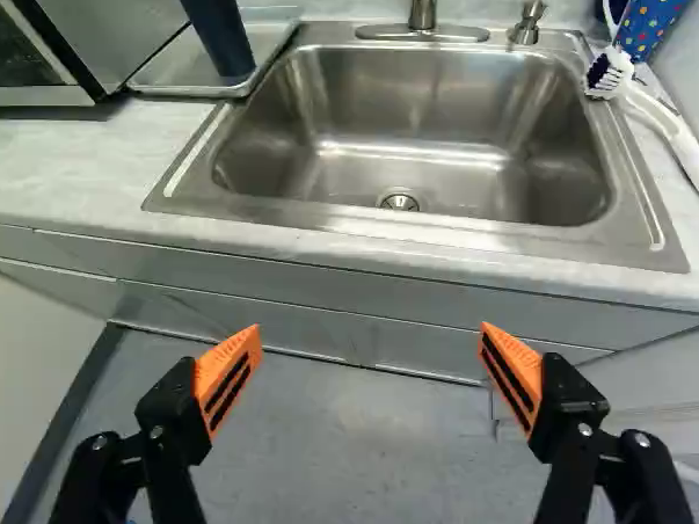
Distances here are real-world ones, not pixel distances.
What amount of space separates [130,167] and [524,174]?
69.7 centimetres

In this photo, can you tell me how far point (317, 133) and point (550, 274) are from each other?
0.607 metres

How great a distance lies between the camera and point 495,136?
0.614 metres

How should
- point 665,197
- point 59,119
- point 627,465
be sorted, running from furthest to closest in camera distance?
1. point 59,119
2. point 665,197
3. point 627,465

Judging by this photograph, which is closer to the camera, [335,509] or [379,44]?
[379,44]

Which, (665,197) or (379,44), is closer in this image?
(665,197)

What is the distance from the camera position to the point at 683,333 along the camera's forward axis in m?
0.331

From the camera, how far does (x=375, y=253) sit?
0.310 meters

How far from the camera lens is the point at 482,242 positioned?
0.297 meters

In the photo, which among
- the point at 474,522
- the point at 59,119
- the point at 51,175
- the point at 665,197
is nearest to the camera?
the point at 665,197

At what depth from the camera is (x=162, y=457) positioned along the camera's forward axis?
3.88 inches

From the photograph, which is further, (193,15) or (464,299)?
(193,15)

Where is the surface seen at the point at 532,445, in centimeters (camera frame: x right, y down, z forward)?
(8.1, 8.1, 11.4)

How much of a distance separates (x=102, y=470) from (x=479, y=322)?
0.422 m

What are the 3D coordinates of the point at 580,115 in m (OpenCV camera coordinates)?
(0.360, -0.229, 0.412)

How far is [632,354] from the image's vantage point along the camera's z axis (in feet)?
1.336

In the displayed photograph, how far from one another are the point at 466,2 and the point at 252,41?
0.448 meters

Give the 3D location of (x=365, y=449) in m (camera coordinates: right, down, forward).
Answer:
(0.057, 0.652, 0.944)

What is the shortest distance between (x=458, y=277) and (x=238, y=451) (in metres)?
1.067

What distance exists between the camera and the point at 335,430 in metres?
0.981

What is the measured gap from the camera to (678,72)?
1.288 feet

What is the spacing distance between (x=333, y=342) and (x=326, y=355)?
0.251 meters

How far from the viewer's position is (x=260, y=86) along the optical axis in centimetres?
51.3
